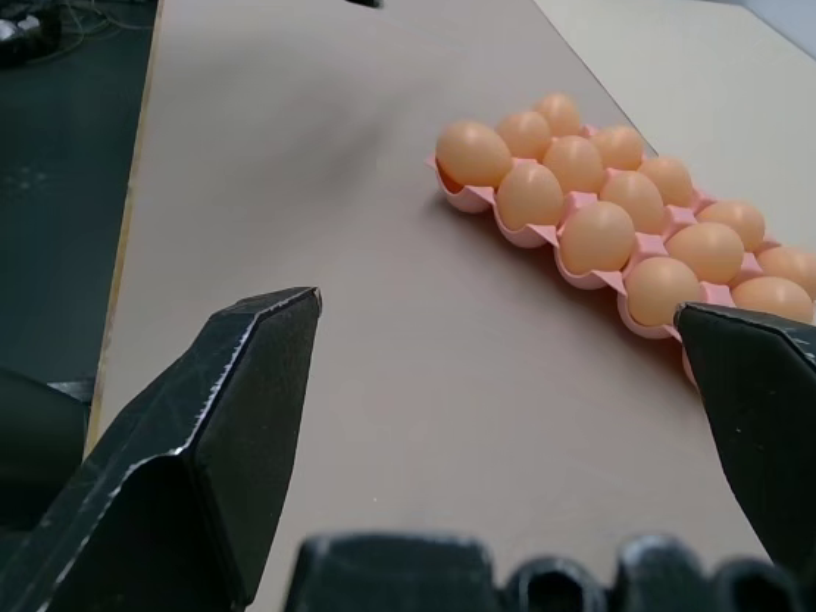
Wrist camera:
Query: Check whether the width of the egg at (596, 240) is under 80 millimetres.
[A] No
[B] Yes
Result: B
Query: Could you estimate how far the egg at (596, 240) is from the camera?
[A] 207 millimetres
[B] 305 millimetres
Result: B
